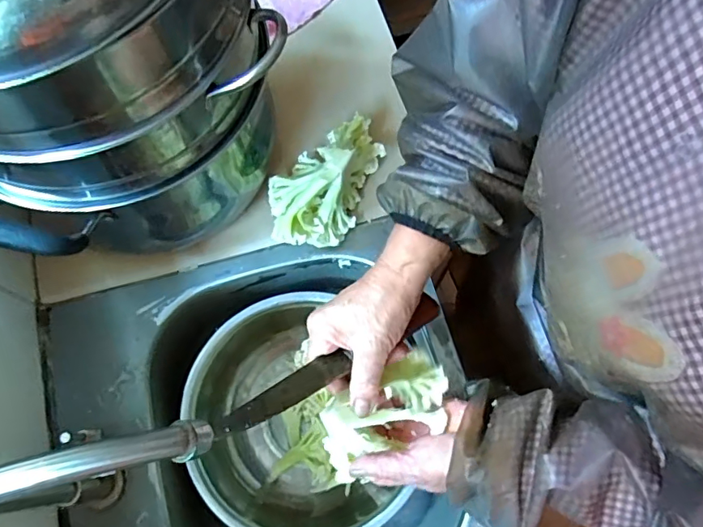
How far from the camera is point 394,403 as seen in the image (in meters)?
0.465

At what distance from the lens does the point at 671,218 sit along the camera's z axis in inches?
10.03

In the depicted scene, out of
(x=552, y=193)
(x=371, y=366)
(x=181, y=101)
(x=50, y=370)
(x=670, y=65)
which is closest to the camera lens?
(x=670, y=65)

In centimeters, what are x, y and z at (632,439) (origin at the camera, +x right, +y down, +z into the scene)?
(19.9, 12.6, 35.8)

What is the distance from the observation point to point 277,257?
0.555 meters

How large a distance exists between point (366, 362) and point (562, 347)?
0.144 meters

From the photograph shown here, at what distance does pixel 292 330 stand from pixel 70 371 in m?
0.247

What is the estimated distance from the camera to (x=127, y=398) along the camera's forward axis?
0.497m

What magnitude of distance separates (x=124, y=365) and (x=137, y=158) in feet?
0.781

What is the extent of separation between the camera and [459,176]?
0.384 meters

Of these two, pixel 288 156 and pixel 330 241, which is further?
pixel 288 156

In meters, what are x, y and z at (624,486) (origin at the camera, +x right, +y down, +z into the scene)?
(0.188, 0.154, 0.346)

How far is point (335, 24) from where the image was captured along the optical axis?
66.2cm

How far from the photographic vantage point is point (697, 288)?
24.3 centimetres

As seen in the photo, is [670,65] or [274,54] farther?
[274,54]

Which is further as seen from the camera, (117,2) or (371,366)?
(371,366)

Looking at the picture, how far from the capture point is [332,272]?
23.08 inches

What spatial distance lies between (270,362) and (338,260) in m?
0.162

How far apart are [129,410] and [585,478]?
16.12 inches

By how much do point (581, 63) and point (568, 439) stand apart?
0.826ft

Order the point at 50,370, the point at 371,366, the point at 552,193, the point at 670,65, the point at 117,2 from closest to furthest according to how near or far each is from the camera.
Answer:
the point at 670,65
the point at 117,2
the point at 552,193
the point at 371,366
the point at 50,370

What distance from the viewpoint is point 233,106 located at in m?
0.409

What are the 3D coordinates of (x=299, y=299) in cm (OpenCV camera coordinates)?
(-5.9, 4.2, 57.0)
